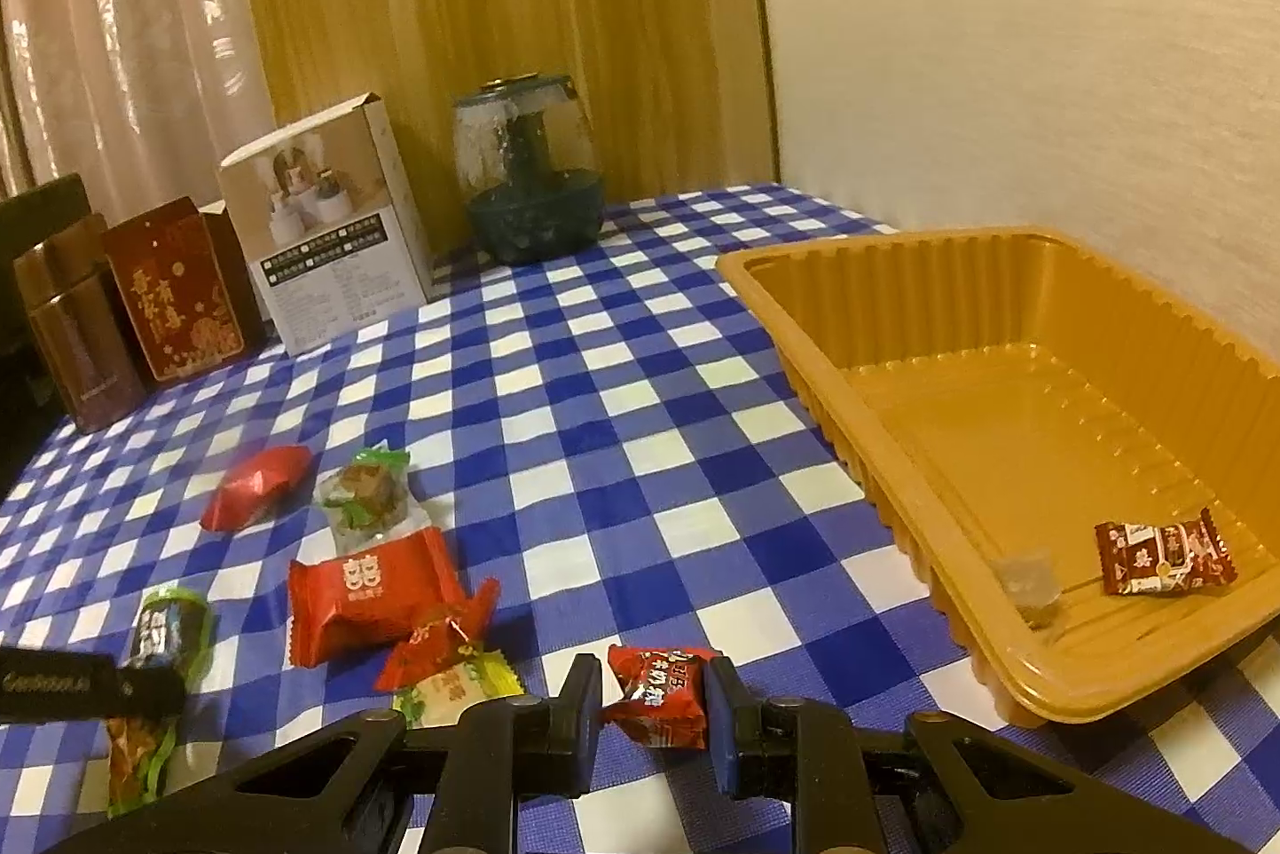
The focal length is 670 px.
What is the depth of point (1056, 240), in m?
0.301
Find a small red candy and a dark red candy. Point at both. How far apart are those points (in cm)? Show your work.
Small red candy: pixel (658, 690), depth ~ 13.2 cm
Dark red candy: pixel (1164, 557), depth ~ 18.6 cm
Offset across the image ~ 18.4 cm
Depth offset = 18.6 - 13.2 = 5.4 cm
Total distance = sqrt(offset across the image**2 + depth offset**2) = sqrt(18.4**2 + 5.4**2) = 19.2 cm
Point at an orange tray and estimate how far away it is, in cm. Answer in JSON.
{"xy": [831, 299], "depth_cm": 31.5}
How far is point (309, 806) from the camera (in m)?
0.061
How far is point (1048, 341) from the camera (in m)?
0.321
